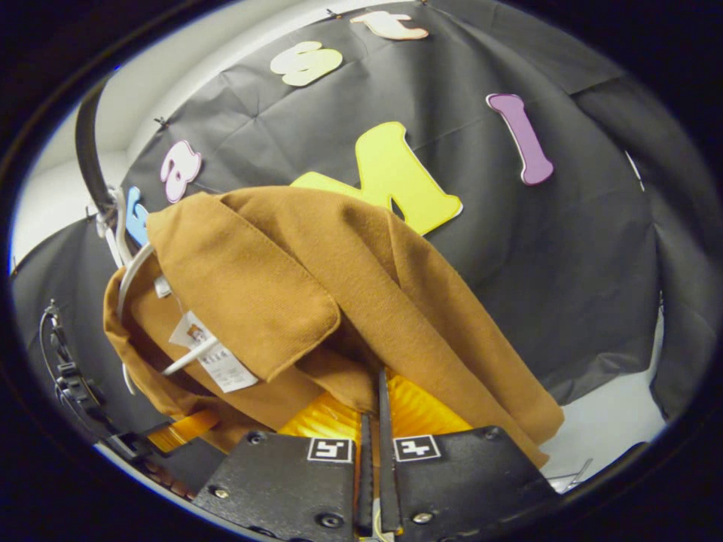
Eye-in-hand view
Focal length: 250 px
Straight-line distance, the surface at (484,211) to the surface at (186,157): 862 mm.
Measured from the camera, the surface at (484,211) is 485 mm away.
The depth of the surface at (349,173) is 496 mm.
Of the surface at (390,101) and the surface at (543,285), the one with the larger depth is the surface at (543,285).
